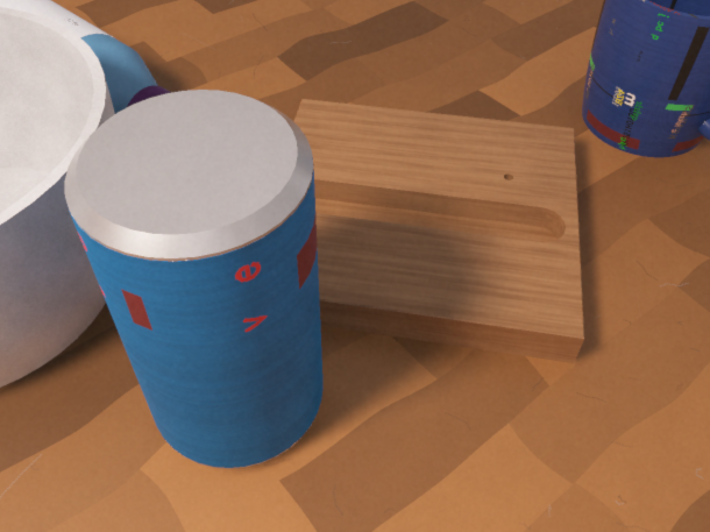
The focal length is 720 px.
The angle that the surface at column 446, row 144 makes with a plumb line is 90°.
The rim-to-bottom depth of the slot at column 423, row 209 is 1.2cm.
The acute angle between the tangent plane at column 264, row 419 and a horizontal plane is 90°.
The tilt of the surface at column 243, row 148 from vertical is 90°.
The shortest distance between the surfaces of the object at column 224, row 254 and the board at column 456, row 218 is 0.5cm.
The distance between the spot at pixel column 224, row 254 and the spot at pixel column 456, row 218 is 18.4cm.
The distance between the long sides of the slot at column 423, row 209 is 2.2cm.
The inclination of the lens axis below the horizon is 49°.
